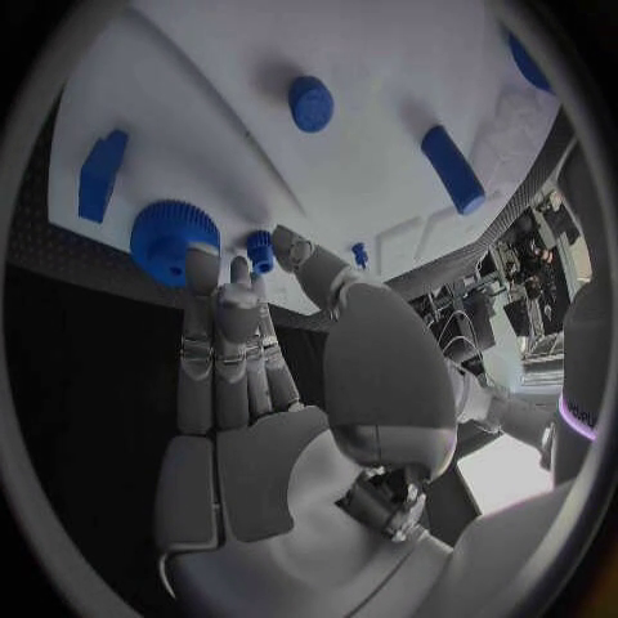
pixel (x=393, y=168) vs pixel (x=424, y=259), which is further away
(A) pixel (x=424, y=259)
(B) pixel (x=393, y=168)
A
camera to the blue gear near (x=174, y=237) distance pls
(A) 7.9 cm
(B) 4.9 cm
A
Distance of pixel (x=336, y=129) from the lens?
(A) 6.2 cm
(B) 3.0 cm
A
